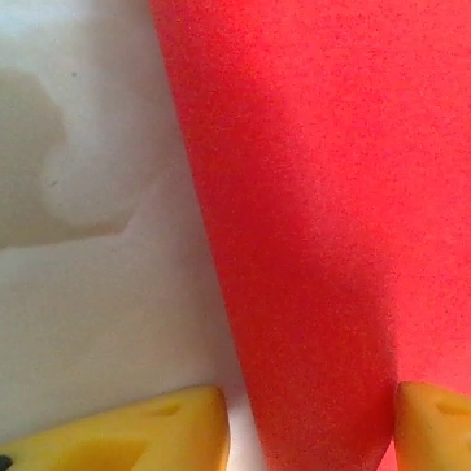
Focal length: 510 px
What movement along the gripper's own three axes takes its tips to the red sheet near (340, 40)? Right: 0.6 cm, up: 6.1 cm, forward: 2.4 cm
